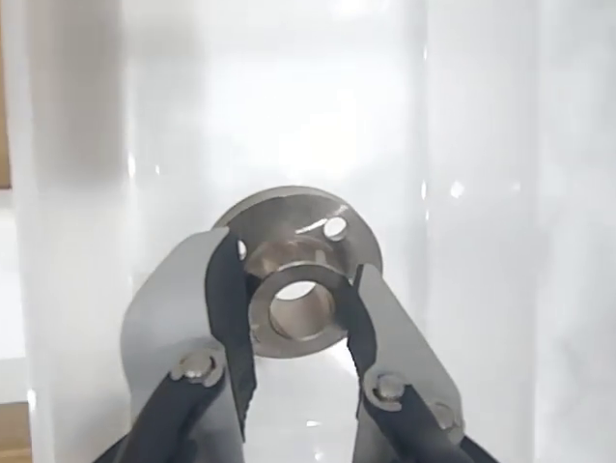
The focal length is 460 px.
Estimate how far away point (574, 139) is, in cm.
27.8
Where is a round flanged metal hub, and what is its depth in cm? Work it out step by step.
Location: (302, 239)
Endpoints: (282, 188), (331, 345)
Size in pixels = √((331 − 282)² + (345 − 188)²) = 164 px
Physical size ≈ 4.9 cm
Distance = focal length × physical size ÷ size in pixels = 460 × 4.9 ÷ 164 = 13.7 cm
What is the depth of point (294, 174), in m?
0.268
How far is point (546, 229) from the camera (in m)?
0.283
